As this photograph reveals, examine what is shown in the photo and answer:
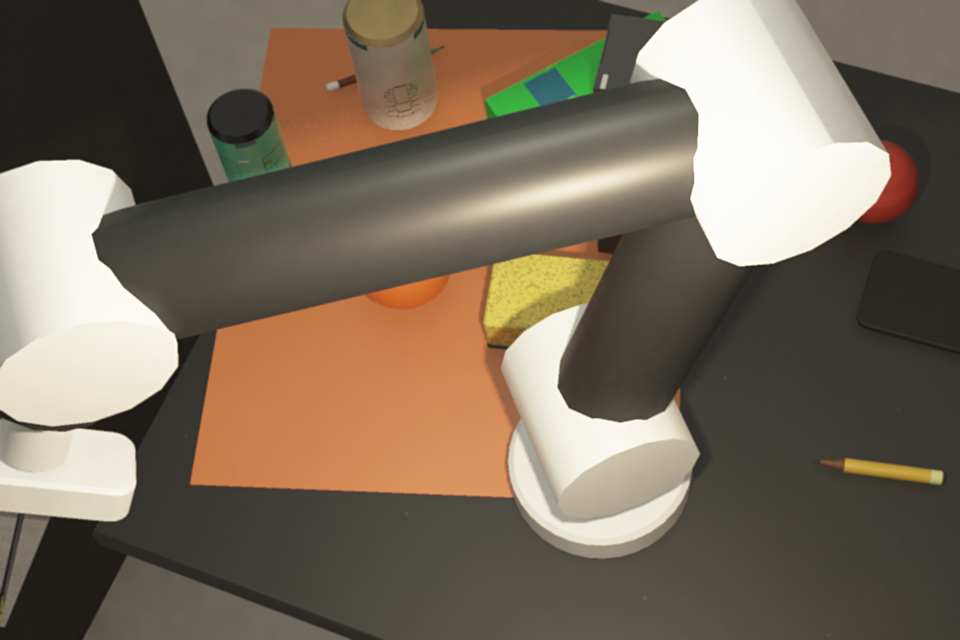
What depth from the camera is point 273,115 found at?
123.4cm

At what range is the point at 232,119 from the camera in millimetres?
1230

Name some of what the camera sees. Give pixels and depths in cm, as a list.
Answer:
- pen (885,470): 118.1 cm

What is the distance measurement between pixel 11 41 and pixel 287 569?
2.164ft

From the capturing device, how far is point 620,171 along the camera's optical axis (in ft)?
2.764

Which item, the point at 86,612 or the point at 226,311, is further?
the point at 86,612

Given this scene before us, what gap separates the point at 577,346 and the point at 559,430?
0.065 meters

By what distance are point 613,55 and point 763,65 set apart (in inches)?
11.90

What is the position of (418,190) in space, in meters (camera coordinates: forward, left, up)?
(0.852, 0.033, 0.069)

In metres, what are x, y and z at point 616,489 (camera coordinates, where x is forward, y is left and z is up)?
(1.089, -0.093, -0.116)

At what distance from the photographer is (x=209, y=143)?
248.8cm

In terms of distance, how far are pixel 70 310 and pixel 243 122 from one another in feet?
1.352

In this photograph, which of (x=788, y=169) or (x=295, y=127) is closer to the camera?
(x=788, y=169)

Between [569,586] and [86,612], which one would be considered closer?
[569,586]

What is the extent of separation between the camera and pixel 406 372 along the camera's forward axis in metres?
1.263

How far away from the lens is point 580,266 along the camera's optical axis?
1.251 m

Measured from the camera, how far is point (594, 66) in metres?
1.348

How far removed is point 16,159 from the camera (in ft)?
5.320
